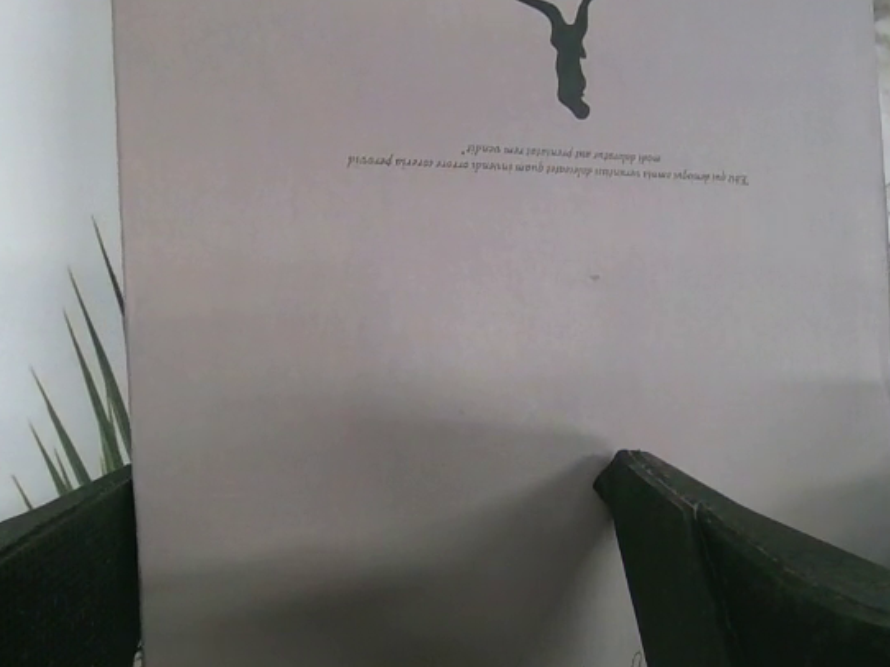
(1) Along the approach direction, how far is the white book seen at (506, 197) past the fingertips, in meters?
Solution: 0.039 meters.
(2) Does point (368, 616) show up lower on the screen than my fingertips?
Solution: Yes.
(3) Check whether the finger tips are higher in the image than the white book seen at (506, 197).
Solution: No.
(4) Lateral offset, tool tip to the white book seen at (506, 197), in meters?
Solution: Right: 0.023 meters.
